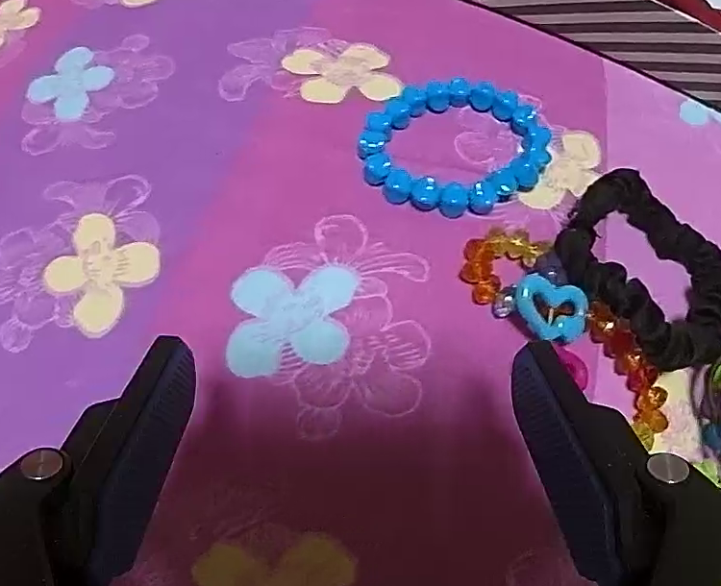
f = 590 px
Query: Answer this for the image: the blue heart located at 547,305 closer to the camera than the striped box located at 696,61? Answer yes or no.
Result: Yes.
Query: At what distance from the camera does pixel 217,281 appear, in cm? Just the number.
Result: 17.2
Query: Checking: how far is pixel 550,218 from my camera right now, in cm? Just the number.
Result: 18.8
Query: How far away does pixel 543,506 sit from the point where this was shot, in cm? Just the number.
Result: 14.7
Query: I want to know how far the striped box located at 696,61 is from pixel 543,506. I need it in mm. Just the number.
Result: 182
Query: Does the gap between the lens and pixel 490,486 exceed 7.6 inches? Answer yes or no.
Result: No.
